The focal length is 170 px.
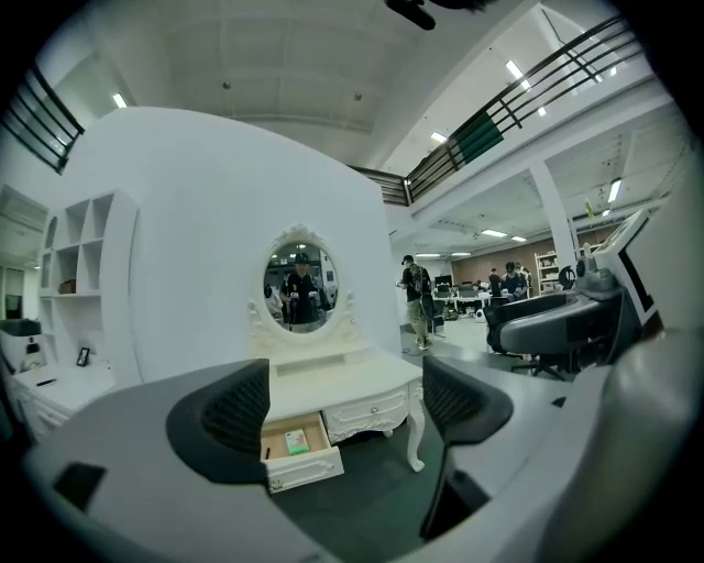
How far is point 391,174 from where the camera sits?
11.546 ft

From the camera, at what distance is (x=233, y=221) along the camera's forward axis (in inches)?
34.45

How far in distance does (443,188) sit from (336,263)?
9.733 ft

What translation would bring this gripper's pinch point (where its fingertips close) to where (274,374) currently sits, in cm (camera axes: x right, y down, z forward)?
(-42.4, 44.8, 66.8)

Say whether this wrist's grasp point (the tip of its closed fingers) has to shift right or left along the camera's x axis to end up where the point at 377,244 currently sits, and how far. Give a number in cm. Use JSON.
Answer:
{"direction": "right", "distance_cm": 18.8}

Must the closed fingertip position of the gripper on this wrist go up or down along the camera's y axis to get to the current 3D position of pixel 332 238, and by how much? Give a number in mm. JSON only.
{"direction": "up", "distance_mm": 347}

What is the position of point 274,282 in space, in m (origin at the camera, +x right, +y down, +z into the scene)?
(-0.472, 0.005, 0.958)

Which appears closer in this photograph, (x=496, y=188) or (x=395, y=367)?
(x=395, y=367)

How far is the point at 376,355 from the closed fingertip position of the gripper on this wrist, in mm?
985

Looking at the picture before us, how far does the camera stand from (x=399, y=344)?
123.5 centimetres

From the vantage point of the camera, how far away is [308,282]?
1.037 metres

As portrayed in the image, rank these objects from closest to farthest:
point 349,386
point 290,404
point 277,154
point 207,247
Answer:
point 290,404
point 349,386
point 207,247
point 277,154

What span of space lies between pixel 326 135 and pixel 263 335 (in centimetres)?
579.4

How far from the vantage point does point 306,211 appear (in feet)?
3.456

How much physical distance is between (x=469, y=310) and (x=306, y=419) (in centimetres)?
661.8

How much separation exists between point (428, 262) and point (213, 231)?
6007mm

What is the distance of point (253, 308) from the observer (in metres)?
0.874

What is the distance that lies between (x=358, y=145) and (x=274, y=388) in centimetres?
637.9

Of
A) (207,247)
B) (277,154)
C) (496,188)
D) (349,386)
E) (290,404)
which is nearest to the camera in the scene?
(290,404)

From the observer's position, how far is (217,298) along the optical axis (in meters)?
0.819

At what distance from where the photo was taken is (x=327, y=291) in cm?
107.3

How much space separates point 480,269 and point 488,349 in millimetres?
4163

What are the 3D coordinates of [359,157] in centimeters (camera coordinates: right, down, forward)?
(24.2, -429.1, 500.1)

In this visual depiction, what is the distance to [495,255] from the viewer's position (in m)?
4.942

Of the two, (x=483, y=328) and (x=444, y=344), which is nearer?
(x=444, y=344)

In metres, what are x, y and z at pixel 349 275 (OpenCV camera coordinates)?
(-0.020, -0.039, 1.120)

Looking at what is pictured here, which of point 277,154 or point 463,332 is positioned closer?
point 277,154
